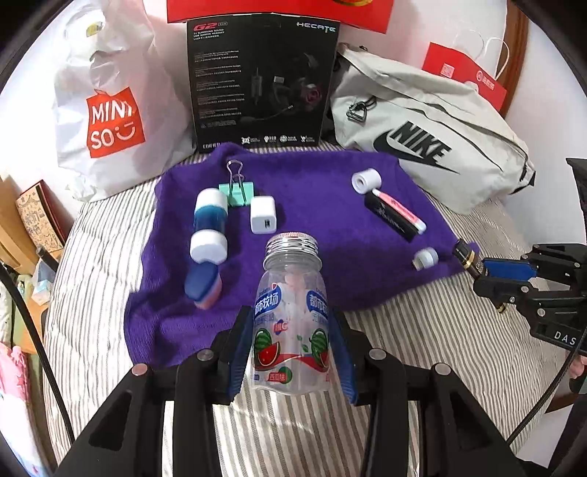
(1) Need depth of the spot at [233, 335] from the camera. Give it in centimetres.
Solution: 9.0 centimetres
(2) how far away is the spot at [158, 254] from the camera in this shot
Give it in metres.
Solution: 0.182 metres
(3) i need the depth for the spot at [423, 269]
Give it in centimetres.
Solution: 19.2 centimetres
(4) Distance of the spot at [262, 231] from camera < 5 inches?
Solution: No
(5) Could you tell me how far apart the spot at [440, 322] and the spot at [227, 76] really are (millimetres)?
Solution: 411 millimetres
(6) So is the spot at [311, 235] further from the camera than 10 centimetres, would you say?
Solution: Yes
